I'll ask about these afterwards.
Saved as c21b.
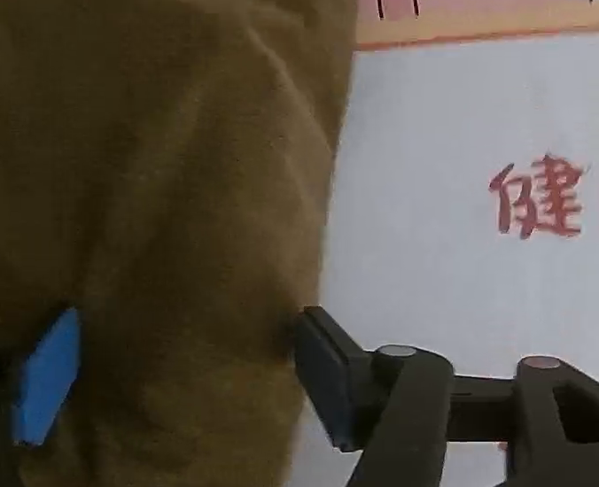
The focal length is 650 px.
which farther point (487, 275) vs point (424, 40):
Point (424, 40)
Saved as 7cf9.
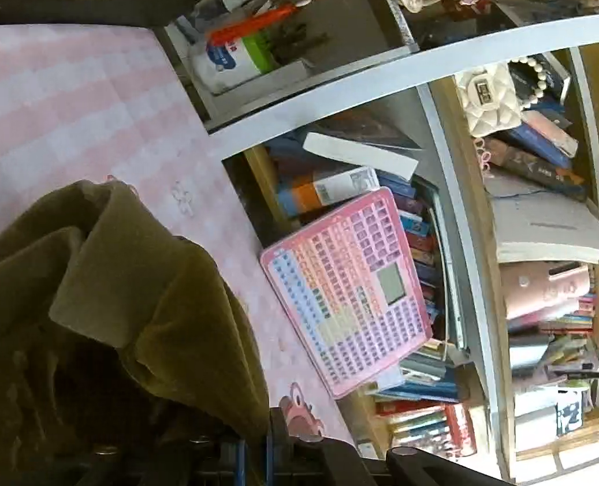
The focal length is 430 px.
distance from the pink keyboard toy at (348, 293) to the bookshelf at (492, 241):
23.9 centimetres
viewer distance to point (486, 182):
63.2 centimetres
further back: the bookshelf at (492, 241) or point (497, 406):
Point (497, 406)
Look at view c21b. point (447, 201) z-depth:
20.5 centimetres
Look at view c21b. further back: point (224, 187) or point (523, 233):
Point (523, 233)
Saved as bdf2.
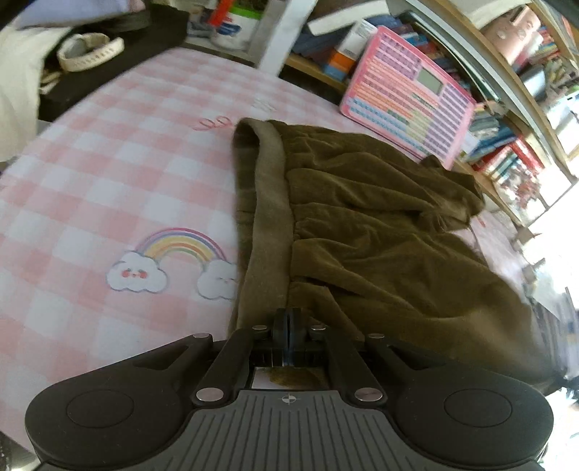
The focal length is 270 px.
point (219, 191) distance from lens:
22.8 centimetres
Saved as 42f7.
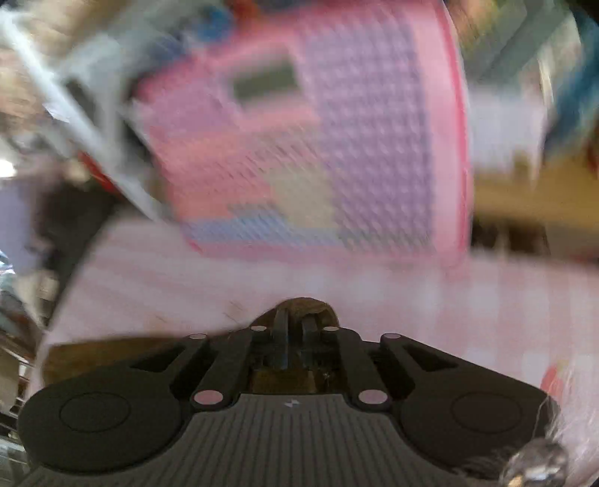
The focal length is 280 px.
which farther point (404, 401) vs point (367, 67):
Point (367, 67)
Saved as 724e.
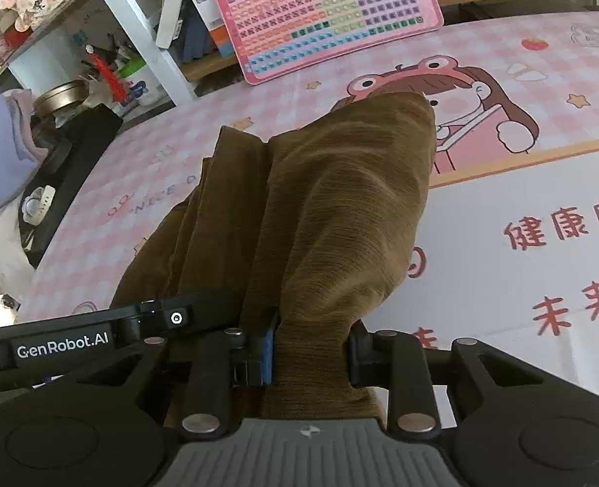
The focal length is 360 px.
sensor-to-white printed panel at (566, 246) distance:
20.4 centimetres
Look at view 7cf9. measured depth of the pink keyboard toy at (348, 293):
66.3 centimetres
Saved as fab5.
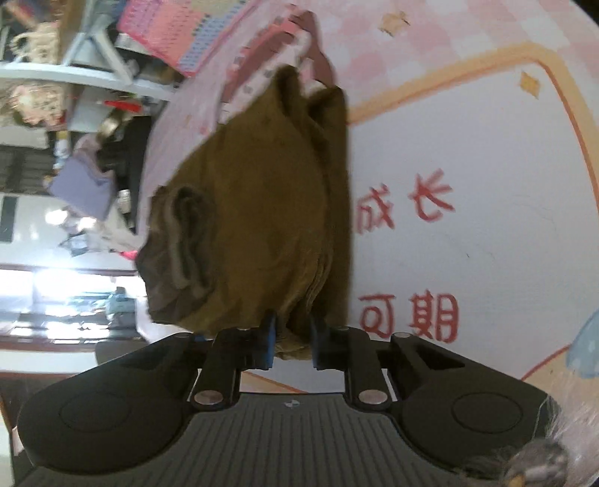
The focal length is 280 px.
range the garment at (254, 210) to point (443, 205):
14.9 centimetres
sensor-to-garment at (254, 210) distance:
23.1 centimetres
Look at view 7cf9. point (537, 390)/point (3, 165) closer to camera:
Point (3, 165)
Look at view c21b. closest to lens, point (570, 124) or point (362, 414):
Point (362, 414)
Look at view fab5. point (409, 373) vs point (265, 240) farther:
Point (265, 240)
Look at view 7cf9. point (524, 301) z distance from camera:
65.0 centimetres
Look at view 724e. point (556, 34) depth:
34.9 centimetres
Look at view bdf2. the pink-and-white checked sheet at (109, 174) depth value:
18.5 centimetres
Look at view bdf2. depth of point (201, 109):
28.6 centimetres
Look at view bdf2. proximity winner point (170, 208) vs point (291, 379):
Point (291, 379)
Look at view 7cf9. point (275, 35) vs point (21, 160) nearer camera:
Point (21, 160)
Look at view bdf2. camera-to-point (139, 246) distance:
16.9 centimetres
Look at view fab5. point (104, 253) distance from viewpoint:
241.3 centimetres
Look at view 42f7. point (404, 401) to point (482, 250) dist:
22.3 centimetres
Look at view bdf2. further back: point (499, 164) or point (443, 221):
Point (499, 164)
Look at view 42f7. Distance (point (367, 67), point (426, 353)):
18.3 centimetres
